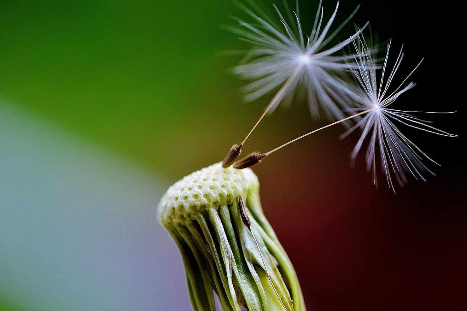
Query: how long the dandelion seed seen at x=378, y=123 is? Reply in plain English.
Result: In real life, the dandelion seed seen at x=378, y=123 is about 0.020 meters long.
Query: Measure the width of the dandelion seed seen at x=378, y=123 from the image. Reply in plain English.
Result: The real width of the dandelion seed seen at x=378, y=123 is roughly 0.013 meters.
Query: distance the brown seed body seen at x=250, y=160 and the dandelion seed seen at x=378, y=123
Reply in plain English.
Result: The vector from the brown seed body seen at x=250, y=160 to the dandelion seed seen at x=378, y=123 has a length of 0.013 meters.
